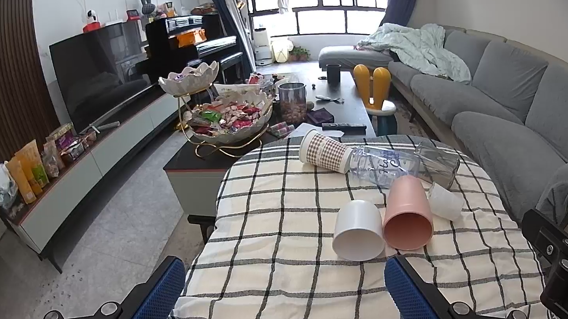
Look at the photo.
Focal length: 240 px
Once the photo is flipped left to right, which side of the frame holds the small white cup at (445, 200), left or right?
Answer:
left
To make the small white cup at (445, 200)'s bounding box enclose the checked paper cup at (324, 156) as well, do you extend it on the right or left side?
Answer:
left
